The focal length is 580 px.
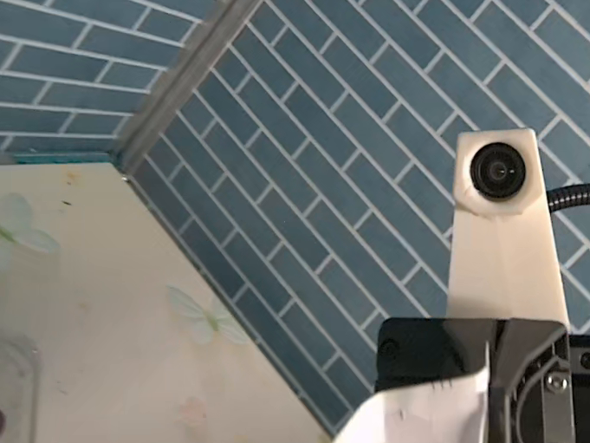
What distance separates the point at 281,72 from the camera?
799 mm

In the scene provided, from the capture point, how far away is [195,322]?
0.741 metres

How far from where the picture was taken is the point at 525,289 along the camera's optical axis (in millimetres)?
214

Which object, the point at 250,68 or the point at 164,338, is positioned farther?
the point at 250,68

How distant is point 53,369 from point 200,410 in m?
0.150

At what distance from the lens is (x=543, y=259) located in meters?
0.211

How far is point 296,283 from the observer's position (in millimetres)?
817

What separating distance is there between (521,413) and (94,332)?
1.749 feet

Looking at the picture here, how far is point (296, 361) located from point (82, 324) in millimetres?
295

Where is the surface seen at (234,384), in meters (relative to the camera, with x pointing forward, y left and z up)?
(0.711, 0.058, -0.166)

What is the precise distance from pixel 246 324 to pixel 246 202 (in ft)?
0.512

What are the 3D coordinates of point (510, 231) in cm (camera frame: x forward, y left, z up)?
(21.4, -8.3, -0.4)

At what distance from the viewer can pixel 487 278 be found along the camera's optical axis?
21.9 centimetres

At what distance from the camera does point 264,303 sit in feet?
2.759

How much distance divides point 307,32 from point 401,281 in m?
0.334

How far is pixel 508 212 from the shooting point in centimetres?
20.9

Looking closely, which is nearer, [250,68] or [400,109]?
[400,109]

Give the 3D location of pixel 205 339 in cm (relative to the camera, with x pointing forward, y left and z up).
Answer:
(73.3, 9.3, -12.2)

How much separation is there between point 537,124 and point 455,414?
1.979 feet

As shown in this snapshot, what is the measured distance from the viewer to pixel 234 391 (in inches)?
27.76
